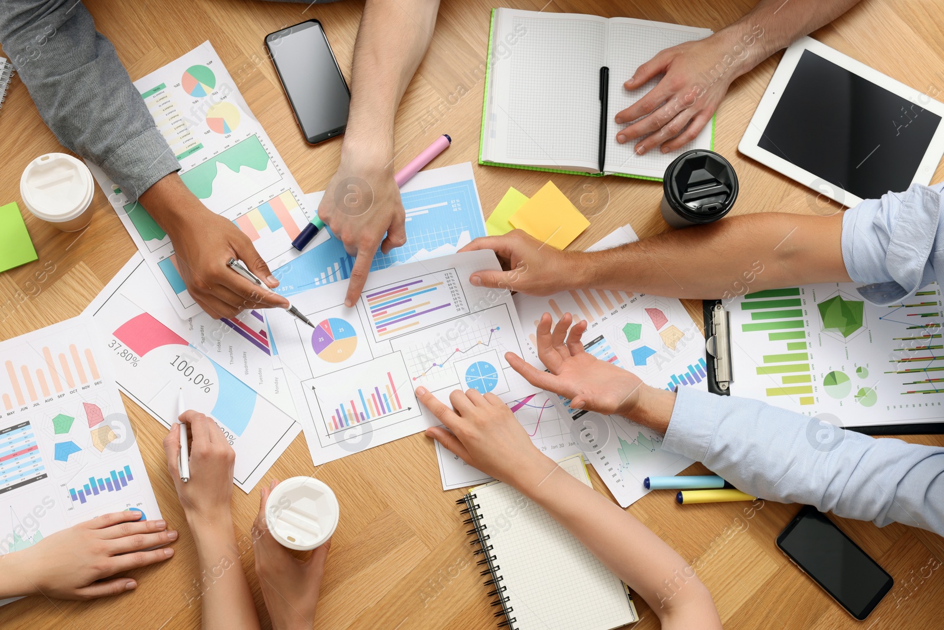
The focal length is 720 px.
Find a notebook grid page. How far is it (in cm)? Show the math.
Position in the image: (621, 98)
Opposite edges: (640, 25), (642, 174)
Size in pixels = √((642 - 640)² + (174 - 25)²) = 149 px
Actual size ≈ 18.9 cm
Distance from the camera = focal length · actual size / size in pixels = 720 · 18.9 / 149 = 91.3 cm
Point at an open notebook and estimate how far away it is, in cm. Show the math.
Position in the image: (571, 91)
Opposite edges: (484, 99), (713, 118)
Size in pixels = √((713 - 484)² + (118 - 99)²) = 230 px
Actual size ≈ 28.8 cm
Distance from the camera = focal length · actual size / size in pixels = 720 · 28.8 / 230 = 90.2 cm
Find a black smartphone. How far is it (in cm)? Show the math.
Position in the image: (311, 80)
Opposite edges: (291, 26), (333, 137)
Size in pixels = √((333 - 291)² + (137 - 26)²) = 119 px
Actual size ≈ 14.5 cm
Distance from the camera = focal length · actual size / size in pixels = 720 · 14.5 / 119 = 87.7 cm
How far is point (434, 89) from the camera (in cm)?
90.0
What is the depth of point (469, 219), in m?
0.88
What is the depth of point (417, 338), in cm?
85.8
